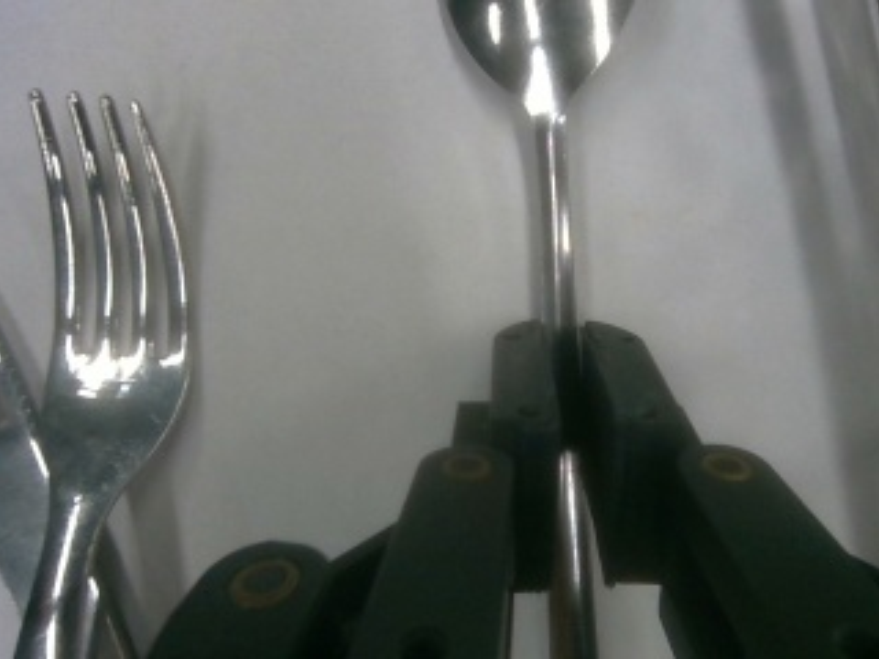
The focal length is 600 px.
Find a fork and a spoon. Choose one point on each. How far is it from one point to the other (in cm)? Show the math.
Fork: at (119, 358), depth ≈ 10.5 cm
Spoon: at (537, 42), depth ≈ 8.8 cm
Offset in the image plane ≈ 8.7 cm
Depth offset = 10.5 - 8.8 = 1.7 cm
Total distance = √(offset in the image plane² + depth offset²) = √(8.7² + 1.7²) = 8.9 cm
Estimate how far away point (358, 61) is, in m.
0.108
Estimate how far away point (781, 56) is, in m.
0.113
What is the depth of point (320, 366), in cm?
11.0
